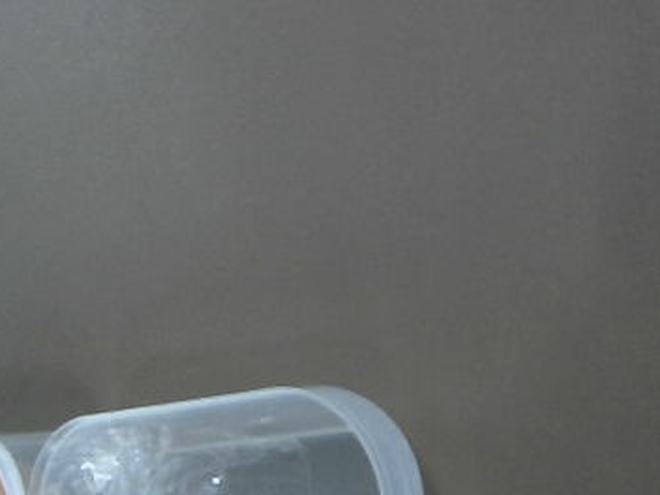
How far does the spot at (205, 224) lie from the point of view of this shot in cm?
Approx. 23.8 centimetres
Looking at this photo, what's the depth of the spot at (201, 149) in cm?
Approx. 24.1 centimetres
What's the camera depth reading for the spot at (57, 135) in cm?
Approx. 28.2 centimetres
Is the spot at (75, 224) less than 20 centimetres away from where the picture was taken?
No
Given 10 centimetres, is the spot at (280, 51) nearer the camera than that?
No
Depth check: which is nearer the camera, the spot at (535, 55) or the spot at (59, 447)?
The spot at (535, 55)
